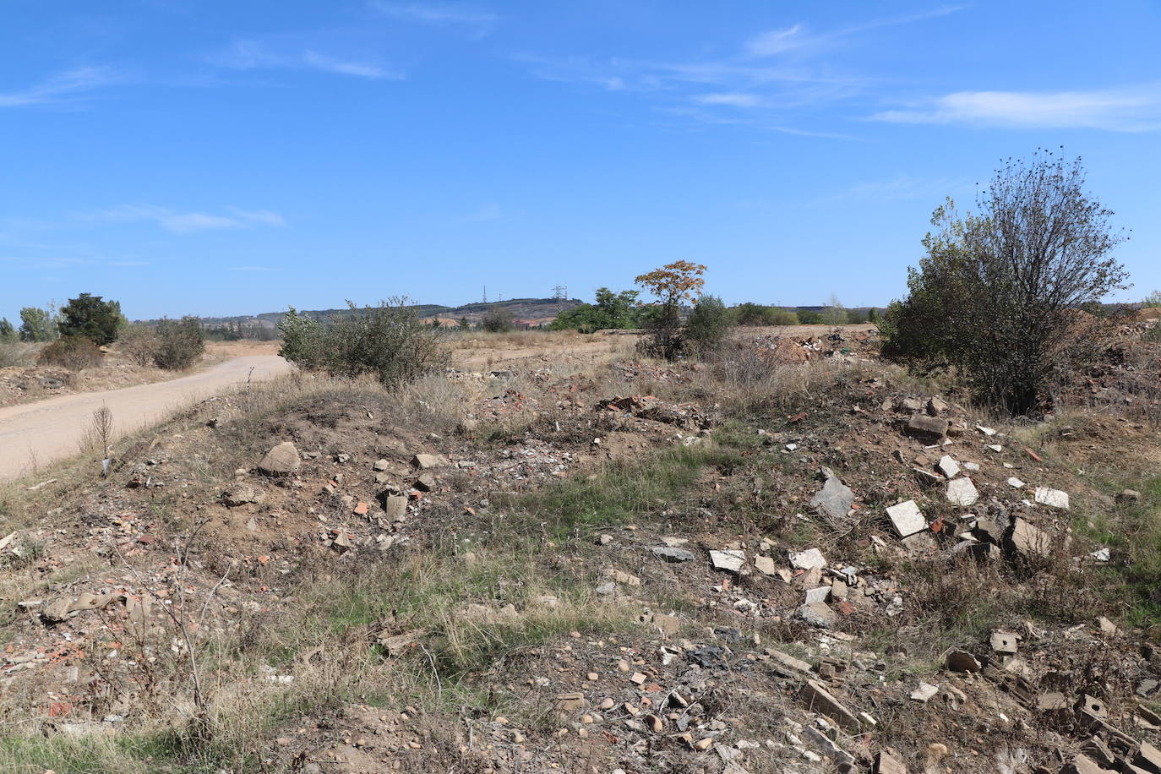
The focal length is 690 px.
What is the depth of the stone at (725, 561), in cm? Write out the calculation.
Edge pixels: (710, 559), (746, 560)
Real size ≈ 32.4 cm
Size in the image = √((746 - 710)² + (560 - 559)²) = 36 px
Distance = focal length × real size / size in the image = 690 × 32.4 / 36 = 621.0 cm
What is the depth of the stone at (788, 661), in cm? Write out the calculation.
Edge pixels: (764, 651), (811, 670)
Real size ≈ 31.6 cm
Size in the image = √((811 - 764)² + (670 - 651)²) = 51 px
Distance = focal length × real size / size in the image = 690 × 31.6 / 51 = 427.5 cm
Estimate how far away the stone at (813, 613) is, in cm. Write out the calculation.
Edge pixels: (796, 609), (837, 620)
Real size ≈ 33.8 cm
Size in the image = √((837 - 796)² + (620 - 609)²) = 42 px
Distance = focal length × real size / size in the image = 690 × 33.8 / 42 = 555.3 cm
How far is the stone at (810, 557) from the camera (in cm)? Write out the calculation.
Edge pixels: (790, 563), (823, 557)
Real size ≈ 31.0 cm
Size in the image = √((823 - 790)² + (563 - 557)²) = 34 px
Distance = focal length × real size / size in the image = 690 × 31.0 / 34 = 629.1 cm
